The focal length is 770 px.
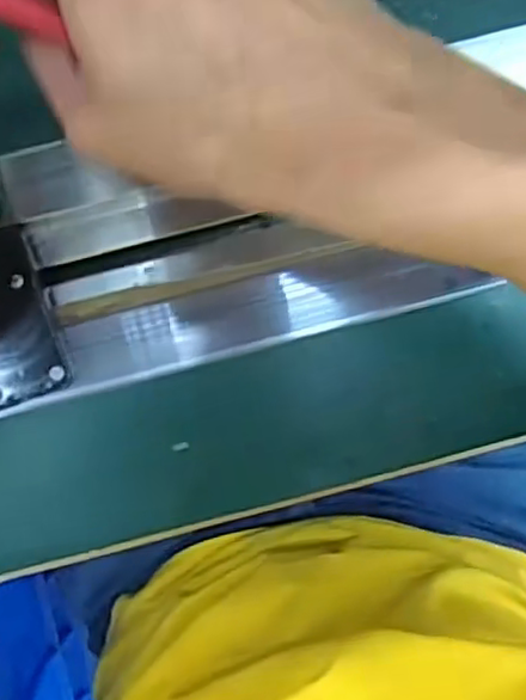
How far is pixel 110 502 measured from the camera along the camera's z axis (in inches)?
21.03

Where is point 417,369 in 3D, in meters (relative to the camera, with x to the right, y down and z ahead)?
(0.096, 0.011, 0.493)

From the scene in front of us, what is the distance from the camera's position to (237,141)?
18.9 cm

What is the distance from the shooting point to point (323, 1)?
188 millimetres

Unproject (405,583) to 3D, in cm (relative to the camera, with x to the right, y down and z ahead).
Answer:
(8.1, 13.3, 46.0)

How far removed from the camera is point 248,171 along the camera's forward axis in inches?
7.61

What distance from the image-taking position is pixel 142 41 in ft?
0.59

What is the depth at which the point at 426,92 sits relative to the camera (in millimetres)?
190

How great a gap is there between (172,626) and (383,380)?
0.668 ft

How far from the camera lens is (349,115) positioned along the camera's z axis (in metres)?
0.19

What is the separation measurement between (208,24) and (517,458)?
44.0cm

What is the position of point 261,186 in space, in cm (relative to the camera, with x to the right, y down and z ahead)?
(-0.1, -4.3, 19.5)

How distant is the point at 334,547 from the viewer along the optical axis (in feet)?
1.59

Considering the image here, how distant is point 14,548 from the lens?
499 mm
